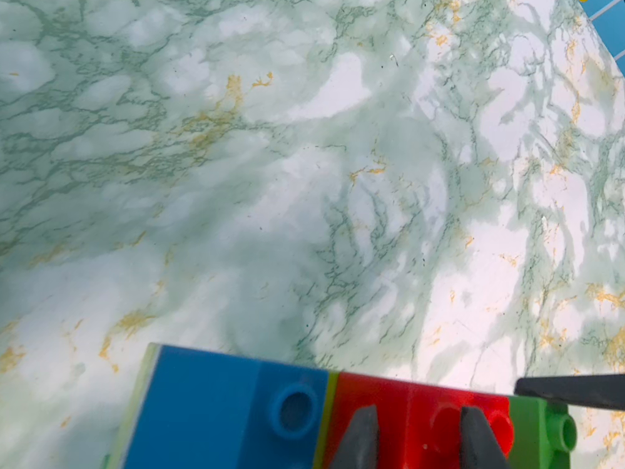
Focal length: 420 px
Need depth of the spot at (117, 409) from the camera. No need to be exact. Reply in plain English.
That's 195 millimetres.
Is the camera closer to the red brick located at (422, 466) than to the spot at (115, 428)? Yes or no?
yes
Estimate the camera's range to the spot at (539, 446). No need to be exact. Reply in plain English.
The spot at (539, 446) sits about 113 millimetres away.
